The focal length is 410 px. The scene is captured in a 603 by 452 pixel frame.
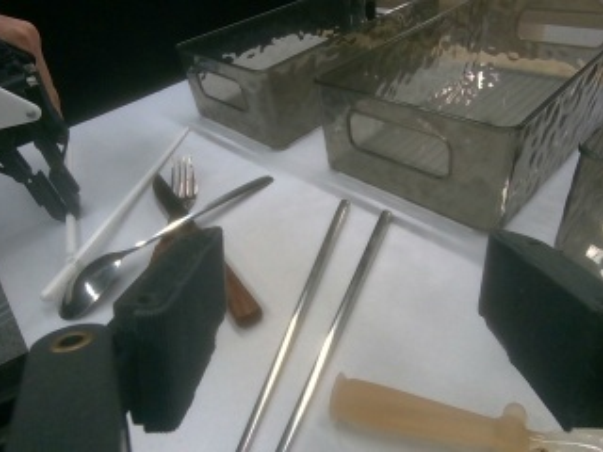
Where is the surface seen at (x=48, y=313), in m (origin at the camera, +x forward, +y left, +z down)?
(0.271, 0.165, 0.057)

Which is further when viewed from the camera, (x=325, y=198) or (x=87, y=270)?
(x=325, y=198)

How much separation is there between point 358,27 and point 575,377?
0.382 m

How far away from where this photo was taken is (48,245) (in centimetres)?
32.8

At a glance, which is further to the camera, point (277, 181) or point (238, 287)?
point (277, 181)

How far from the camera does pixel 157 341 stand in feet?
0.215

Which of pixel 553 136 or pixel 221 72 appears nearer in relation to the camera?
pixel 553 136

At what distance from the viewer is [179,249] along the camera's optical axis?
0.086m

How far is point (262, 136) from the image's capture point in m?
0.387

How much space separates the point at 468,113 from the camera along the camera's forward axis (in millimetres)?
377

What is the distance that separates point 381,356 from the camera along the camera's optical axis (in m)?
0.207

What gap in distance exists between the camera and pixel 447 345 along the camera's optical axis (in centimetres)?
20.5

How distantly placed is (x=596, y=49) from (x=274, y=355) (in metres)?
0.403

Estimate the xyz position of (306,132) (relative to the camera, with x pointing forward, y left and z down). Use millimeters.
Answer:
(395, -5, -90)

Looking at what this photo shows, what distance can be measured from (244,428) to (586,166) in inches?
7.88

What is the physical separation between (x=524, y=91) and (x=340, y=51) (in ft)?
0.612

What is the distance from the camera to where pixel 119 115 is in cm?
50.9

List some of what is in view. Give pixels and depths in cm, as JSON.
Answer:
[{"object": "beige handle", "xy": [417, 411], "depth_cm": 17.0}, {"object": "spoon", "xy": [95, 274], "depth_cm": 27.5}]
